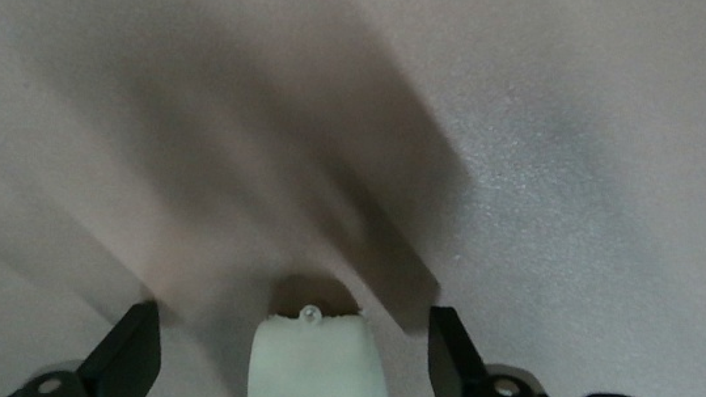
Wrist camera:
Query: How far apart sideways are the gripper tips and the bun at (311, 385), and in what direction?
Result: 0.007 m to the right
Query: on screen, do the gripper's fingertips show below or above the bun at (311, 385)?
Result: above
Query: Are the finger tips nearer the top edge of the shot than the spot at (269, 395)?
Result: yes
